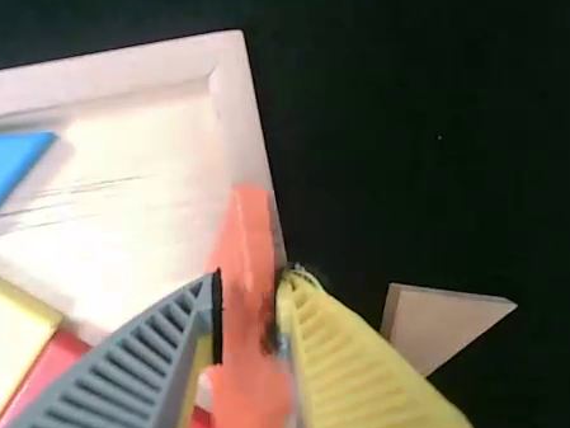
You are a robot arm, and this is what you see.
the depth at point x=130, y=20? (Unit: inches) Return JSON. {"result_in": 5}
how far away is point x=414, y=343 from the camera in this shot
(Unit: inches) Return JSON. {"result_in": 6}
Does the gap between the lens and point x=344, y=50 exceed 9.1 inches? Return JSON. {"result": false}
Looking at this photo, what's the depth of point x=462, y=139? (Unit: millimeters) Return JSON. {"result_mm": 151}
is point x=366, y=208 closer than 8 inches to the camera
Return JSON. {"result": true}
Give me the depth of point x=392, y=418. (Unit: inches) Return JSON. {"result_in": 4}
